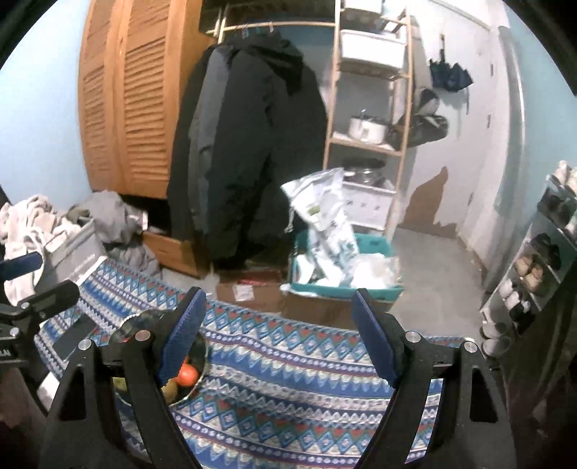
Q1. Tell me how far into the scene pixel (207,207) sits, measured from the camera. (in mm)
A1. 670 mm, roughly.

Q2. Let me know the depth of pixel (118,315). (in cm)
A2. Maybe 44.0 cm.

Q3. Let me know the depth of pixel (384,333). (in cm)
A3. The depth is 7.5 cm.

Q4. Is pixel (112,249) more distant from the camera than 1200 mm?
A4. no

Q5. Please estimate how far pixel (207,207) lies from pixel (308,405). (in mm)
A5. I get 601 mm.

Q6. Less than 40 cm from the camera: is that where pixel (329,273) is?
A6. no

